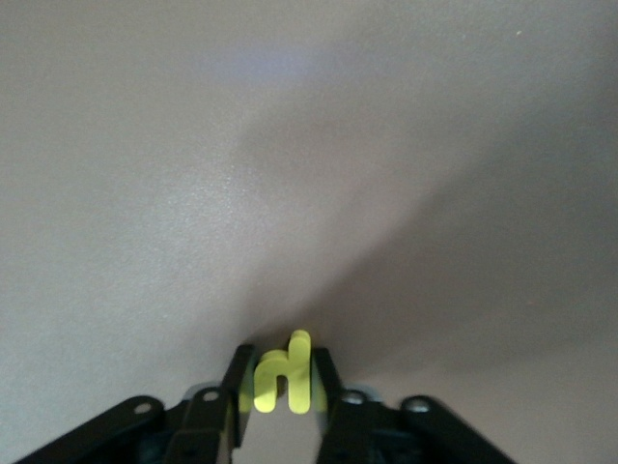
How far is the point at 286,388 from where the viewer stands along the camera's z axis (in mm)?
158

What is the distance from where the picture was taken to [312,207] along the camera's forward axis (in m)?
0.143

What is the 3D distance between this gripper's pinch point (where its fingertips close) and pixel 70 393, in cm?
9.9

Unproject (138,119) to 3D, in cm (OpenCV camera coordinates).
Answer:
(-6.6, -4.4, 14.2)

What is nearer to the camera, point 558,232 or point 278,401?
point 558,232

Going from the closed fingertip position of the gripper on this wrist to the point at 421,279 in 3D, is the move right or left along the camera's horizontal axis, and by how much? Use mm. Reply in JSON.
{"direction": "right", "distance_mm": 53}

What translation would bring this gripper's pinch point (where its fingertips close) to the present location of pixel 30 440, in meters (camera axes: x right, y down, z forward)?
(-0.119, 0.036, 0.008)

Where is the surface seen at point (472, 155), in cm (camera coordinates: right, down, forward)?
(5.9, -2.8, 13.5)

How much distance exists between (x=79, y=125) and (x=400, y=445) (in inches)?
6.25

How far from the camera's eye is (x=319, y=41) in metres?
0.132

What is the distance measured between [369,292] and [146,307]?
0.093 meters

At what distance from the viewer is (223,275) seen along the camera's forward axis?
0.495 ft

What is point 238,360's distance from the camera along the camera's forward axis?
145 mm

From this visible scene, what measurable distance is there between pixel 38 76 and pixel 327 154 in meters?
0.115

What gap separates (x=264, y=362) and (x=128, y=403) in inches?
2.05

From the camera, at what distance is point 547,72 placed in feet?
0.420

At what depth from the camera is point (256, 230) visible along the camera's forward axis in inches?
5.77

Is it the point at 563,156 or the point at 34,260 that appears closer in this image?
the point at 563,156

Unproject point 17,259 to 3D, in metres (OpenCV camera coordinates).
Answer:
(-0.124, 0.011, 0.157)

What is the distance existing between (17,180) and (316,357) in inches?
5.51

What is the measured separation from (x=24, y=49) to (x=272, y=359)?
0.152m

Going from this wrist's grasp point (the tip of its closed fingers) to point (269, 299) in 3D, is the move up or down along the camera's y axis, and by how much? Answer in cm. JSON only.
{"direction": "up", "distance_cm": 3.3}

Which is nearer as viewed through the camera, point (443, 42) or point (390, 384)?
point (443, 42)

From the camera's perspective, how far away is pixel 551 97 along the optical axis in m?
0.130

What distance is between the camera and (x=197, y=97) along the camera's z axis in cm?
13.9
